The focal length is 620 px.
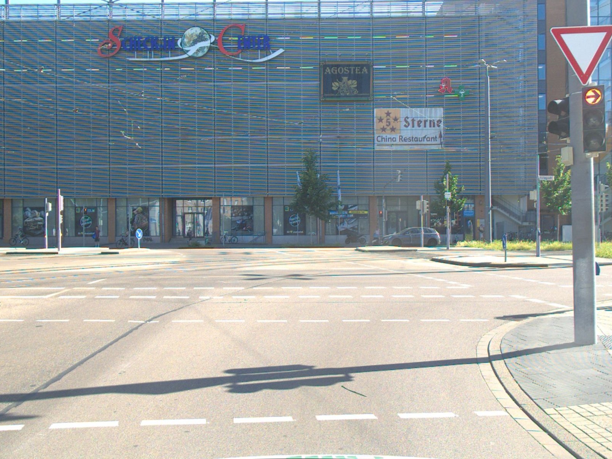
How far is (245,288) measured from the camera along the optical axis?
14515 millimetres

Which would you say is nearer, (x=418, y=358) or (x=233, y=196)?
(x=418, y=358)

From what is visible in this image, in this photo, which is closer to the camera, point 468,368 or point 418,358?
point 468,368

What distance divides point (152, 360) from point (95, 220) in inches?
2352

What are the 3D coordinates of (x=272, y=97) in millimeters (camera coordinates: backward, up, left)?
(-62474, 12709, 3401)

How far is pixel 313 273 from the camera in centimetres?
1918

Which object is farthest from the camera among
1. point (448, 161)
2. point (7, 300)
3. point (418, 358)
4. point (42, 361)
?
point (448, 161)

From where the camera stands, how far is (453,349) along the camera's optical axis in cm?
802

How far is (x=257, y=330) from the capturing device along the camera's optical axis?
9.11 metres

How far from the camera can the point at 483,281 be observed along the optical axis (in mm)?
16745

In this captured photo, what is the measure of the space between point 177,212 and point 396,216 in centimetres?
2307

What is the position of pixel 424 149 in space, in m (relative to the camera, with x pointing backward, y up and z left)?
(-62.41, 7.71, -11.93)

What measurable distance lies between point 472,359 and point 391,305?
4.53m

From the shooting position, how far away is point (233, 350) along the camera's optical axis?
7602 millimetres

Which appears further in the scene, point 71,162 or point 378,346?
point 71,162

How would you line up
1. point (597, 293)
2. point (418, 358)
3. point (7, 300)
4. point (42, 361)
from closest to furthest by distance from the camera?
point (42, 361) → point (418, 358) → point (7, 300) → point (597, 293)

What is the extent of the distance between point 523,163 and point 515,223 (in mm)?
6019

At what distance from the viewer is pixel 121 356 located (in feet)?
23.8

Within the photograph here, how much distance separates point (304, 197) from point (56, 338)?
45.5 meters

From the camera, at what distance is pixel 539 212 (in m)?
68.2

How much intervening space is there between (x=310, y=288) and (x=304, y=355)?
715cm

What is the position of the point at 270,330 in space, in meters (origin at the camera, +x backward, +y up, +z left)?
(-9.16, -1.42, 0.52)

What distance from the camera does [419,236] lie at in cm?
4501
